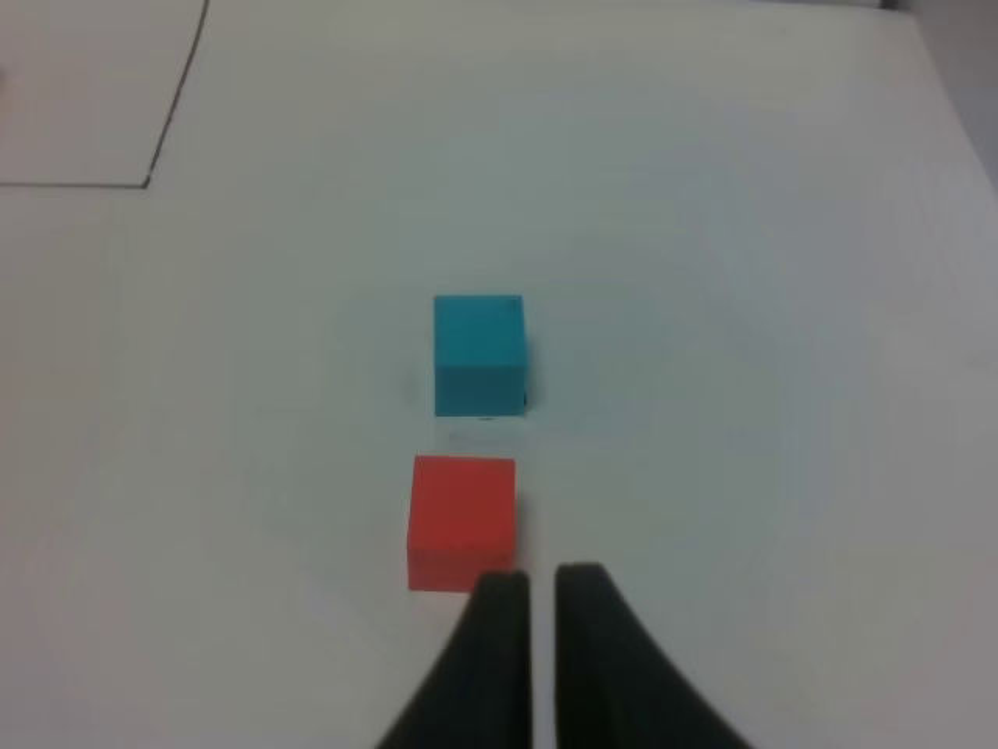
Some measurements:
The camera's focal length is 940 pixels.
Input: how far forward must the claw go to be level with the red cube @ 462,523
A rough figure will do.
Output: About 8 inches
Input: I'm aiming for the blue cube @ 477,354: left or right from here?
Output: Left
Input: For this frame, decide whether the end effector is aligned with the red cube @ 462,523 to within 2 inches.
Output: No
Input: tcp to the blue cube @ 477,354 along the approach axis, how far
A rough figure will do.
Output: About 11 inches
